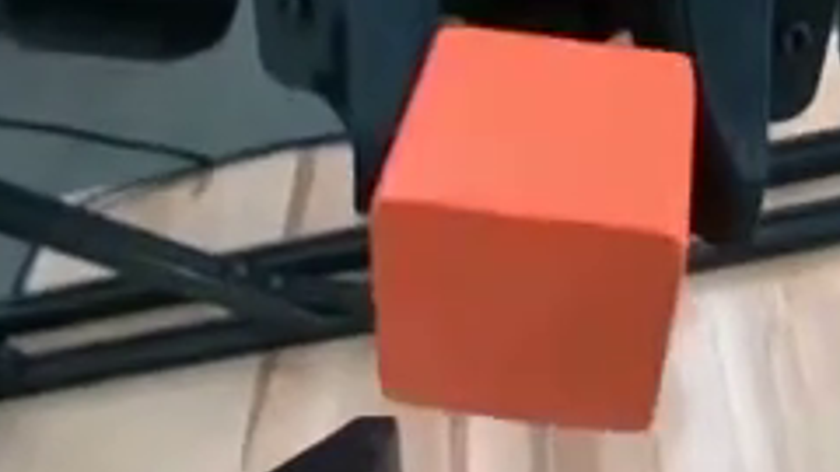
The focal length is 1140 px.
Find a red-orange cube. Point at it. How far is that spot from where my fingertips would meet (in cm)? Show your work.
Where the fingertips would meet: pixel (680, 459), depth ≈ 10.9 cm
Red-orange cube: pixel (530, 208), depth ≈ 10.8 cm
Forward = object depth - fingertip depth = 10.8 - 10.9 = -0.1 cm
Right of the fingertips ≈ -1.4 cm
Down from the fingertips ≈ -2.4 cm
Total distance = √(forward² + right² + down²) = √((-0.1)² + (-1.4)² + (-2.4)²) = 2.8 cm
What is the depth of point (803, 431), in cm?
56.5
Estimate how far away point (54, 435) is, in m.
0.682
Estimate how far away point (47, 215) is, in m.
0.607
